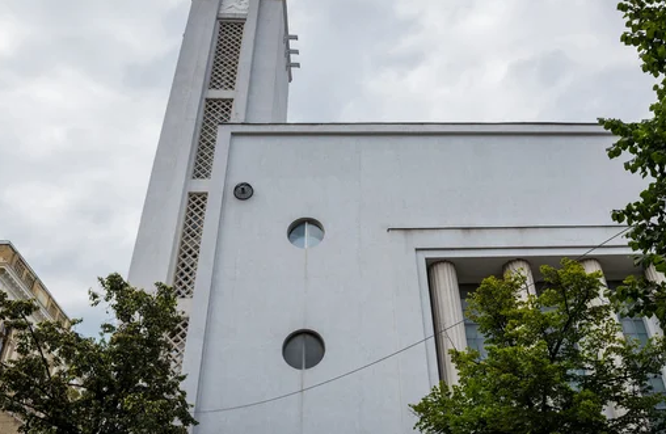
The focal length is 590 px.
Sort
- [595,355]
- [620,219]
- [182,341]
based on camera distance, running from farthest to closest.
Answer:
[182,341]
[595,355]
[620,219]

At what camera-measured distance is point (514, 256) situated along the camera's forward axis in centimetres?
1601

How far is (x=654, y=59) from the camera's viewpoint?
8.28 m

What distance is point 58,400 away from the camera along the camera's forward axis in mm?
11069

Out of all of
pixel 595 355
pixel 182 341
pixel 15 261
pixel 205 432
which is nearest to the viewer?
pixel 595 355

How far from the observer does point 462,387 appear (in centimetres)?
1132

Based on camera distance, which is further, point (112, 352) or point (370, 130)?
point (370, 130)

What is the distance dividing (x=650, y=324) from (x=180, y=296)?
43.0 feet

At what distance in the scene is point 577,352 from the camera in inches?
420

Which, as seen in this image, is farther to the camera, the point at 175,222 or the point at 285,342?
the point at 175,222

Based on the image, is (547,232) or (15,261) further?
(15,261)

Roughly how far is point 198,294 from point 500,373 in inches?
327

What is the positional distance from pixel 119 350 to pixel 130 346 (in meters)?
0.21

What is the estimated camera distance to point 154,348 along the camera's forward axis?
11907mm

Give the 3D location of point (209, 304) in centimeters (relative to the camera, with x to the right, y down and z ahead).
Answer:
(-317, 225, 1525)

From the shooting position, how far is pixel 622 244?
1598cm

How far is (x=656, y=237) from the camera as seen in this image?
797 centimetres

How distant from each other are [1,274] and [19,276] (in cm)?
127

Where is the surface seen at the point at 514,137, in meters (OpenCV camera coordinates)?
(5.75, -2.53, 18.29)

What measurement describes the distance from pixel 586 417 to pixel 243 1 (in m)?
21.5

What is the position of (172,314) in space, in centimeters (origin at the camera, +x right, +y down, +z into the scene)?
(-342, 207, 1273)

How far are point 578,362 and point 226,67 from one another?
57.1ft

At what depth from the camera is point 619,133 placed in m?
8.51
